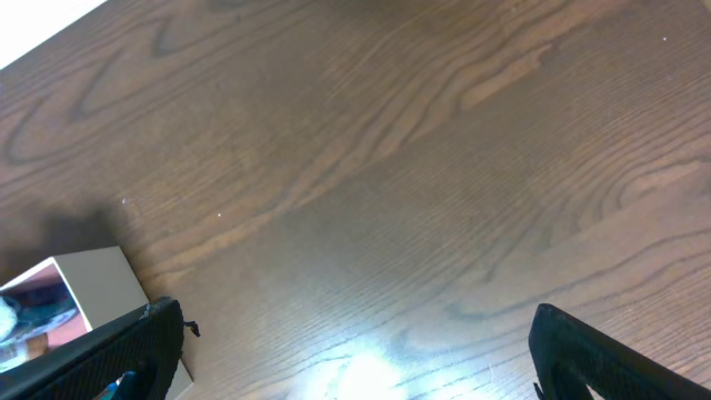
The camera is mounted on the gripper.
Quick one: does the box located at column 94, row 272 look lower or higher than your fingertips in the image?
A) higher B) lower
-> A) higher
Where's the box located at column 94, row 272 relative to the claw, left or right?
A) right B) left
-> B) left
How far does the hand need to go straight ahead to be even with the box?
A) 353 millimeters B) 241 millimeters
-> B) 241 millimeters
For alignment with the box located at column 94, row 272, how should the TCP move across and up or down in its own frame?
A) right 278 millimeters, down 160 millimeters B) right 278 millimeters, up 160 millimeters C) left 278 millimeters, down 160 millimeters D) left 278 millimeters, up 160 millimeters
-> C) left 278 millimeters, down 160 millimeters
